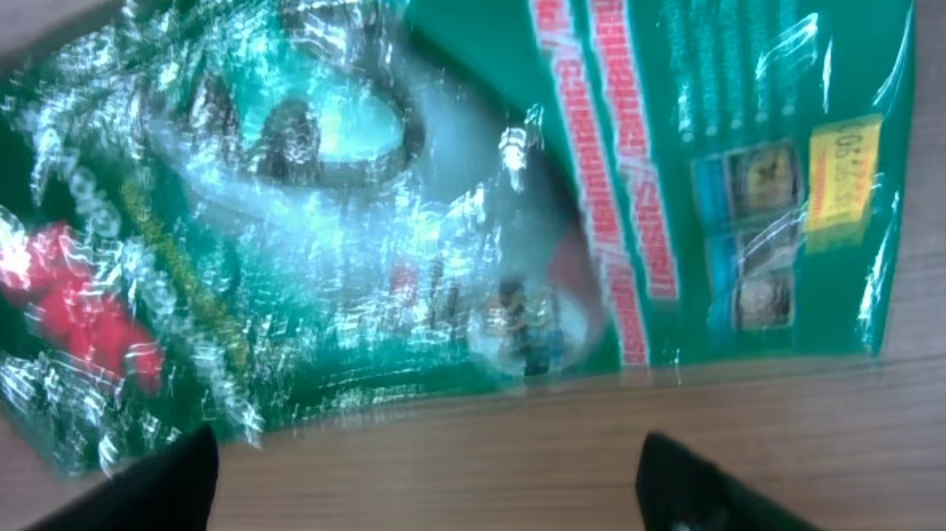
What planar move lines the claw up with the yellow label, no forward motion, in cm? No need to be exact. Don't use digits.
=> right by eight centimetres, up by five centimetres
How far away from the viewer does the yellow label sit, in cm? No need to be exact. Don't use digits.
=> ten centimetres
